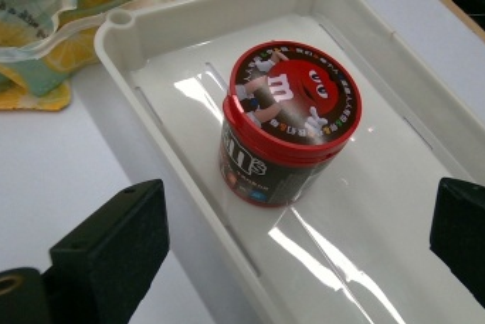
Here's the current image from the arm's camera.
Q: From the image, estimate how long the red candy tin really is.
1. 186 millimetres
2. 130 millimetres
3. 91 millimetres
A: 3
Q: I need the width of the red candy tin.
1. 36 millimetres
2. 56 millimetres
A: 2
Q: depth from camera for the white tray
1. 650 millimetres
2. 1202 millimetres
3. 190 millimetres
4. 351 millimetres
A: 3
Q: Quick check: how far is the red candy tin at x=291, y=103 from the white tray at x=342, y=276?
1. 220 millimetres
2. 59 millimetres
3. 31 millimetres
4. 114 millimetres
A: 4
